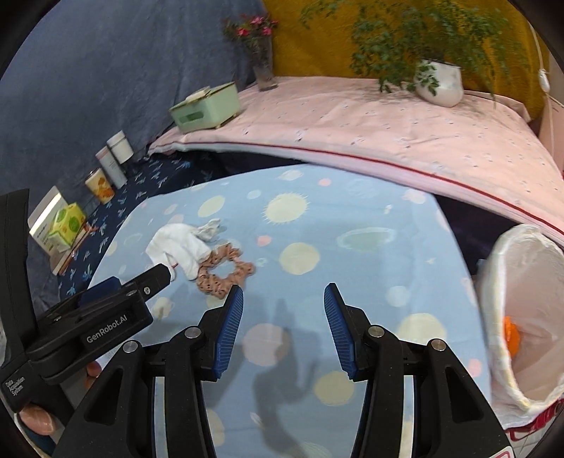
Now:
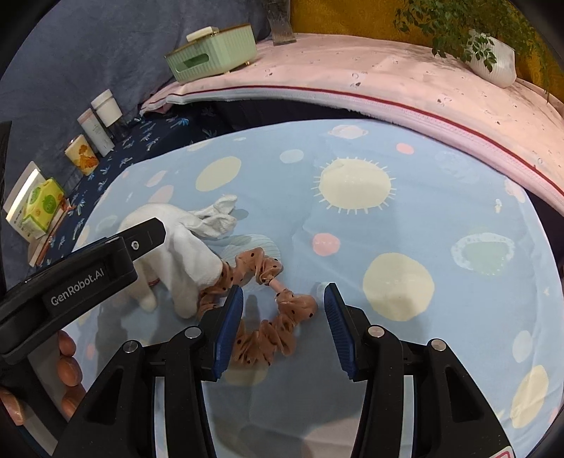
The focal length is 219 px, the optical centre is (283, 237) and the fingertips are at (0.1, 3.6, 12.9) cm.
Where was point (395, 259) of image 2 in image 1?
[300, 245]
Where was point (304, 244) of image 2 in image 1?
[253, 241]
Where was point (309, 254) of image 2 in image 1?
[255, 245]
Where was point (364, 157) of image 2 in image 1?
[296, 191]
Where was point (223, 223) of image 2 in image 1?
[212, 231]
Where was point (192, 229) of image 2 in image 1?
[197, 235]
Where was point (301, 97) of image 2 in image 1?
[264, 151]
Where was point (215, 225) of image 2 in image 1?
[208, 232]
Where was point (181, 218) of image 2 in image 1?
[190, 230]
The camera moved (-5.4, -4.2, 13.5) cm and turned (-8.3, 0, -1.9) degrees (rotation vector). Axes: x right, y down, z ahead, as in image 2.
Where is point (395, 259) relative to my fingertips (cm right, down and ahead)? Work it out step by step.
In image 1: (300, 245)
Lens distortion: too large to triangulate
Estimated depth ≈ 12.9 cm
Right of the camera ≈ 7.3 cm
Down from the camera ≈ 1.4 cm
Offset = (right, down, depth) − fingertips = (7.3, 1.4, 12.9) − (0.1, 3.6, 12.9) = (7.2, -2.2, 0.0) cm
Between the fingers? no
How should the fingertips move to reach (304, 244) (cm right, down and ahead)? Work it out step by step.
In image 1: (253, 241)
Lens distortion: small
With the camera's turn undone = (253, 241) rotated by (8.3, 0, 1.9) degrees = (253, 208)
Shift in x = 253 − 304 = -51 px
Pixels from centre = 253 − 283 = -30 px
Depth = (focal length × move right − pixels from centre × move ahead) / shift = (219 × (-5.4) − (-30) × 13.5) / (-51) = (-1182.6 − (-405)) / (-51) = -777.6 / (-51) = 15.2 cm
Right of the camera = (x − centre x) × depth / focal length = (304 − 283) × 15.2 / 219 = 1.5 cm
Down from the camera = (y − centre y) × depth / focal length = (244 − 237) × 15.2 / 219 = 0.5 cm
Offset = (right, down, depth) − fingertips = (1.5, 0.5, 15.2) − (0.1, 3.6, 12.9) = (1.4, -3.1, 2.3) cm
Between the fingers? no
